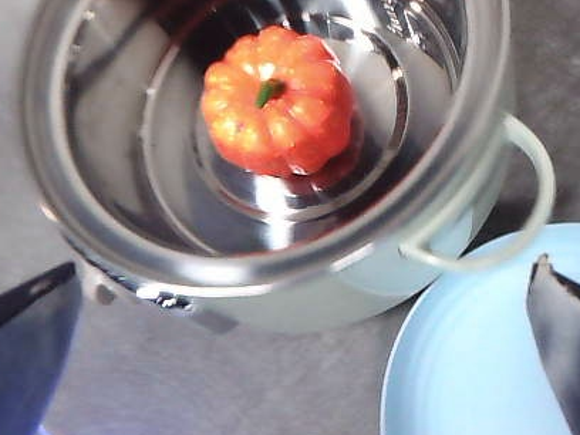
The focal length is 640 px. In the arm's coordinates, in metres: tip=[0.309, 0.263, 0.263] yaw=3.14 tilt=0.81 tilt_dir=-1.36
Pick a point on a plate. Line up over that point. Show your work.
Plate: at (509, 387)
Going straight down, the gripper lands at: (395, 376)
Error right in the image ≈ 0.058 m
Error up in the image ≈ -0.004 m
Image right, in the arm's axes = (cos(yaw), sin(yaw)) = (cos(3.14), sin(3.14)) = (-1.000, 0.002)
Image up, in the arm's axes = (-sin(yaw), cos(yaw)) = (-0.002, -1.000)
Move = error right × image right + error up × image up = 0.058 × (-1.000, 0.002) + (-0.004) × (-0.002, -1.000) = (-0.058, 0.004) m
New position = tip + move = (0.309, 0.263) + (-0.058, 0.004) = (0.251, 0.267) m
Length of the move = √((-0.058)² + 0.004²) = 0.058 m
Lined up before moving (within 0.02 m)? 0.058 ≥ 0.02, so no
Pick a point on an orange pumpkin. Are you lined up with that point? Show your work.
Orange pumpkin: at (277, 98)
Going straight down, the gripper lands at: (395, 376)
Error right in the image ≈ -0.044 m
Error up in the image ≈ 0.120 m
Image right, in the arm's axes = (cos(yaw), sin(yaw)) = (cos(3.14), sin(3.14)) = (-1.000, 0.002)
Image up, in the arm's axes = (-sin(yaw), cos(yaw)) = (-0.002, -1.000)
Move = error right × image right + error up × image up = -0.044 × (-1.000, 0.002) + 0.120 × (-0.002, -1.000) = (0.044, -0.120) m
New position = tip + move = (0.309, 0.263) + (0.044, -0.120) = (0.353, 0.143) m
Length of the move = √(0.044² + (-0.120)²) = 0.128 m
Lined up (within 0.02 m)? 0.128 ≥ 0.02, so no
